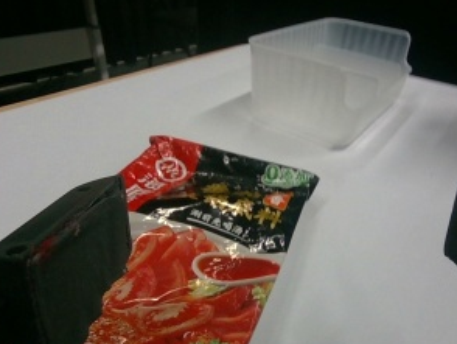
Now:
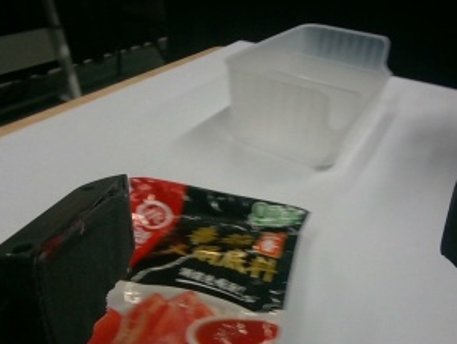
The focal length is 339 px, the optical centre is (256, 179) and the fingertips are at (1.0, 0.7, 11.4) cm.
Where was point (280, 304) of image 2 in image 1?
[282, 247]
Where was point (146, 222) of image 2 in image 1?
[162, 175]
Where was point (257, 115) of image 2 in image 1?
[276, 94]
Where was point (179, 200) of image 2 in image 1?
[195, 158]
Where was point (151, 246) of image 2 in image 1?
[166, 192]
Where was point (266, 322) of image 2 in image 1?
[267, 261]
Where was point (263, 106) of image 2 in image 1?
[282, 84]
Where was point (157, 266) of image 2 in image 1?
[170, 208]
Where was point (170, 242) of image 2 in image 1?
[184, 190]
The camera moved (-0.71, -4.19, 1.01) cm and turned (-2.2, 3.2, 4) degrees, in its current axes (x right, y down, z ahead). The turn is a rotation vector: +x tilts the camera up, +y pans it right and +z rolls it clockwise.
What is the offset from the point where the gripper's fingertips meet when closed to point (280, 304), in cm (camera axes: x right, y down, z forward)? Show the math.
In image 1: (282, 247)
Lens distortion: small
With the camera's turn undone = (282, 247) rotated by (2.2, -3.2, -4) degrees = (267, 232)
Disparity in y = 232 - 304 = -72 px
Pixels from centre = 232 - 179 = 53 px
Depth = (focal length * move down - pixels from centre * move ahead) / disparity = (339 * (-4.19) - 53 * 1.01) / (-72) = (-1420.41 - 53.53) / (-72) = -1473.94 / (-72) = 20.5 cm
Right of the camera = (x - centre x) * depth / focal length = (280 - 256) * 20.5 / 339 = 1.5 cm
Down from the camera = (y - centre y) * depth / focal length = (304 - 179) * 20.5 / 339 = 7.6 cm
From the fingertips = (right, down, depth) - fingertips = (1.5, 7.6, 20.5) - (1.0, 0.7, 11.4) = (0.5, 6.9, 9.1) cm
Is that point where the fingertips would close? no
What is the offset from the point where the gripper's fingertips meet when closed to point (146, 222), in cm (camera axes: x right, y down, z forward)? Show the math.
In image 1: (162, 175)
Lens distortion: small
With the camera's turn undone = (162, 175) rotated by (2.2, -3.2, -4) degrees = (141, 169)
Disparity in y = 169 - 222 = -53 px
Pixels from centre = 169 - 179 = -10 px
Depth = (focal length * move down - pixels from centre * move ahead) / disparity = (339 * (-4.19) - (-10) * 1.01) / (-53) = (-1420.41 - (-10.1)) / (-53) = -1410.31 / (-53) = 26.6 cm
Right of the camera = (x - centre x) * depth / focal length = (146 - 256) * 26.6 / 339 = -8.6 cm
Down from the camera = (y - centre y) * depth / focal length = (222 - 179) * 26.6 / 339 = 3.4 cm
From the fingertips = (right, down, depth) - fingertips = (-8.6, 3.4, 26.6) - (1.0, 0.7, 11.4) = (-9.6, 2.7, 15.2) cm
Is that point where the fingertips would close? no
